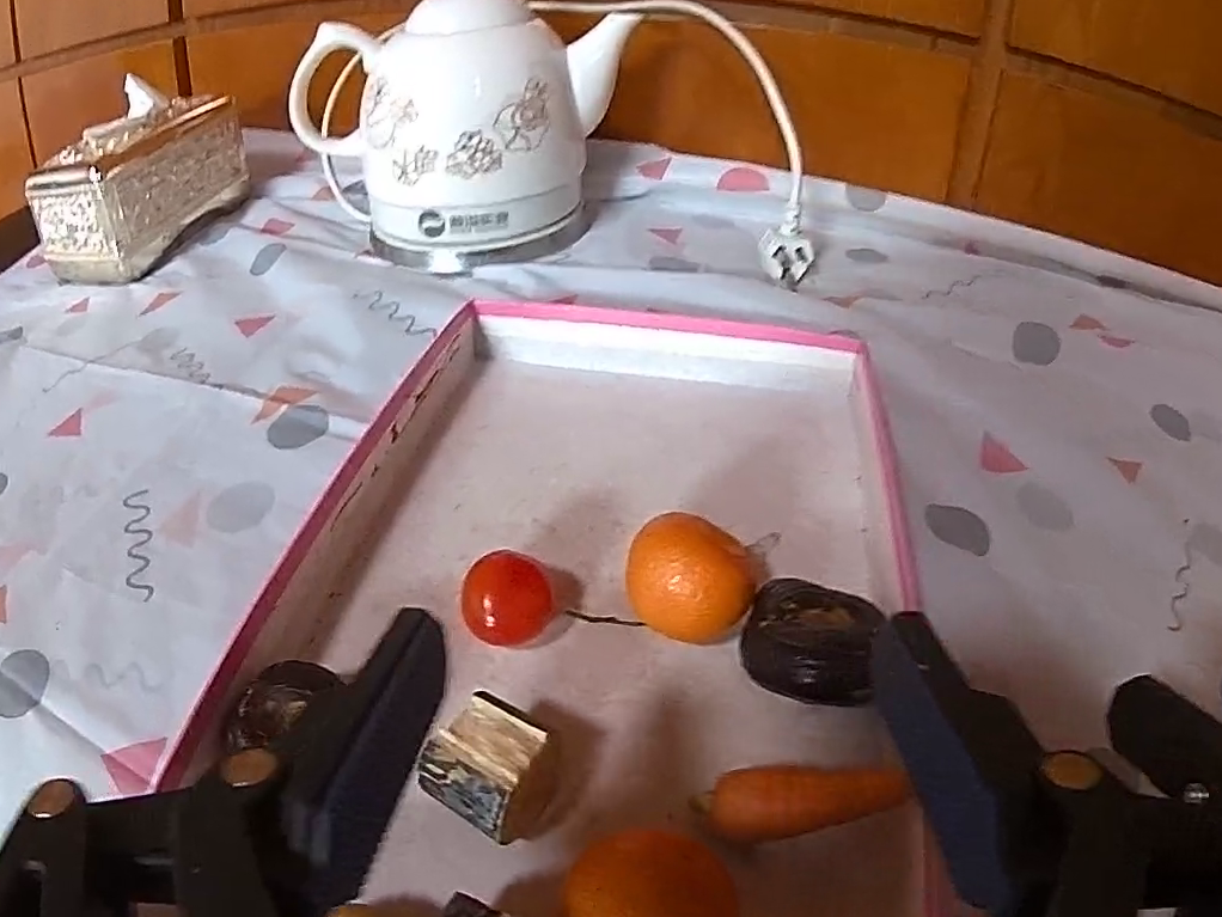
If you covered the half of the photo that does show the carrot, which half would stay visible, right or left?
left
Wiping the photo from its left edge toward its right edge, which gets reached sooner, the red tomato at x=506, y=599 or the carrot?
the red tomato
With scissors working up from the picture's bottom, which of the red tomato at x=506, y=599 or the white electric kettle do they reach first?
the red tomato
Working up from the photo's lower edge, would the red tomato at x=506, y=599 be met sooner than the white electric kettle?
yes
